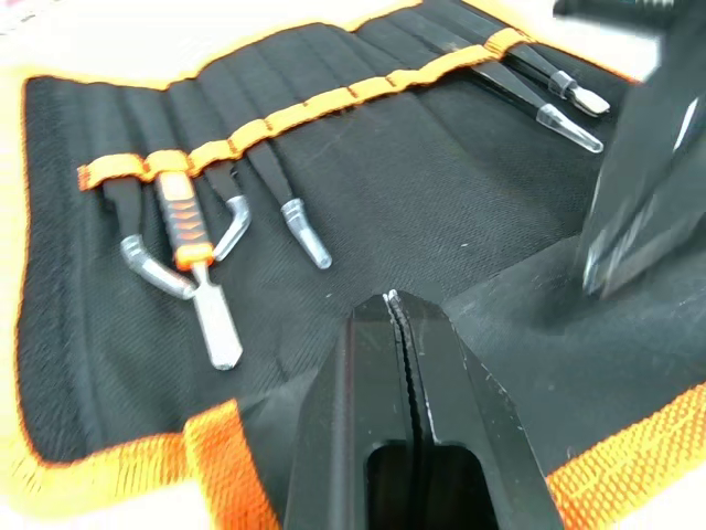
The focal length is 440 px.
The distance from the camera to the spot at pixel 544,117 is 5.9 in.
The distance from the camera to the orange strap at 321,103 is 6.5 in.
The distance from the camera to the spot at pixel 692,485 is 3.0 in.
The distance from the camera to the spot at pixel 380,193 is 5.3 in.
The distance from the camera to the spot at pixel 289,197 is 5.3 in.
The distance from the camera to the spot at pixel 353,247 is 4.8 in.
